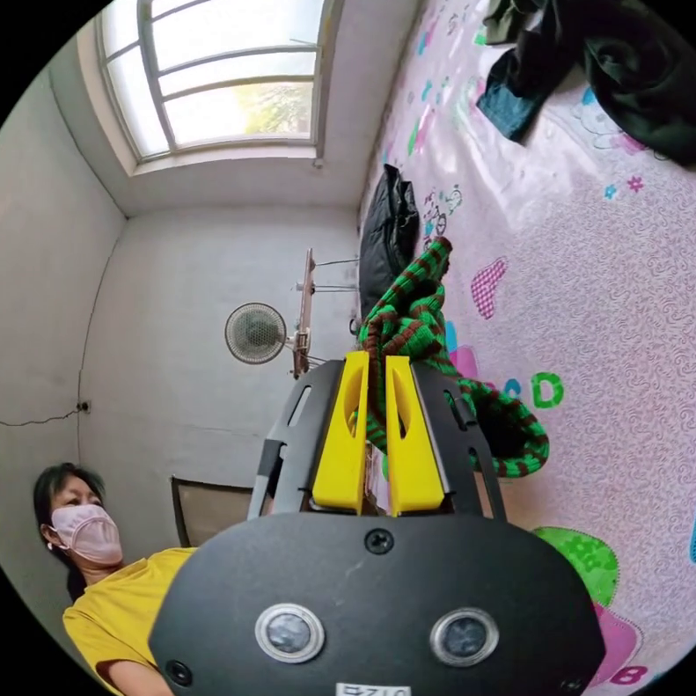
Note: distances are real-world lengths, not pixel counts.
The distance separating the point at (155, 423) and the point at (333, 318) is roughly 6ft.
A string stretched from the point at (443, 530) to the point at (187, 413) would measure 7ft.
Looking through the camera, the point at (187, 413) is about 5ft away.
